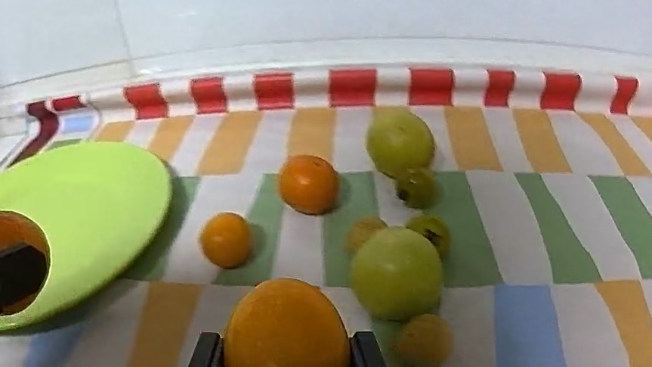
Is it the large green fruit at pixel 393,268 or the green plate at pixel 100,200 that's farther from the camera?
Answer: The green plate is further away.
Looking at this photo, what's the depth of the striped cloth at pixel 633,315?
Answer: 21.6 centimetres from the camera.
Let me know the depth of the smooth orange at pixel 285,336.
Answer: That's 10.8 centimetres.
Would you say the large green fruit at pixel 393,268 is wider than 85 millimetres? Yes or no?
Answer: No.
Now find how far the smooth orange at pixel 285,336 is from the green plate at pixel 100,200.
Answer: Straight line: 29.4 centimetres.
